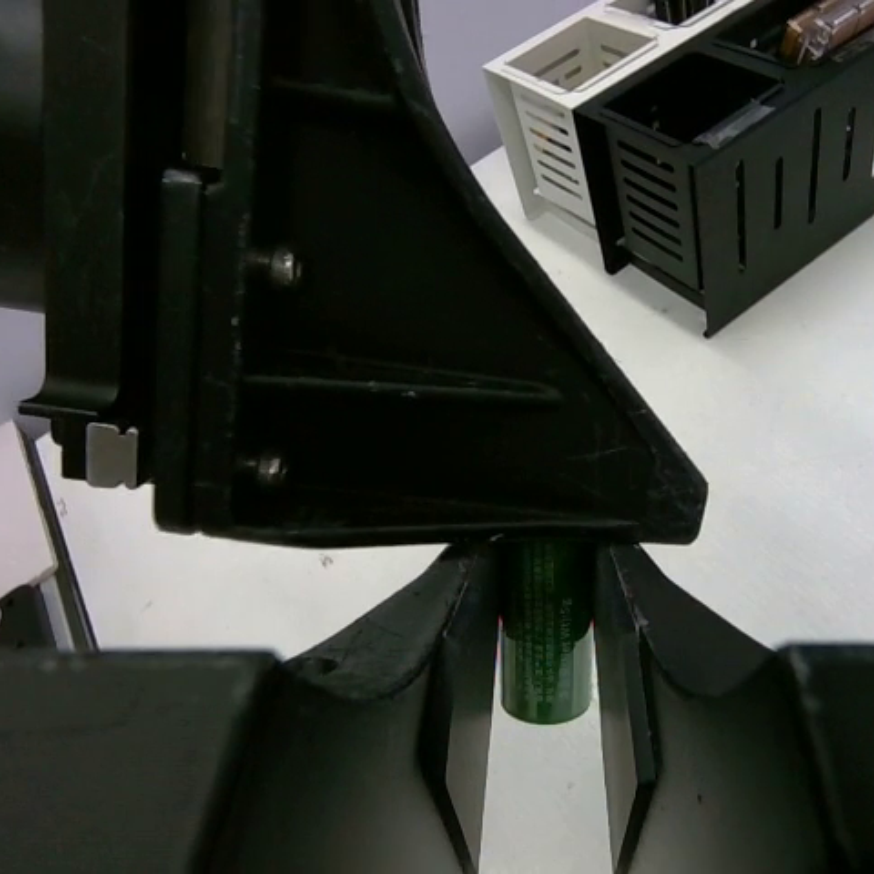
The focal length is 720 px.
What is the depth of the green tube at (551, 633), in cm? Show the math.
True span ≈ 1.7 cm
Opposite edges: (503, 633), (590, 633)
Apparent span = 590 − 503 = 87 px
Depth = focal length × true span ÷ apparent span = 720 × 1.7 ÷ 87 = 14.1 cm
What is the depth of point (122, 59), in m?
0.085
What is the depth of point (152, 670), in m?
0.034
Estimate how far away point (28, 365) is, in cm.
57.0
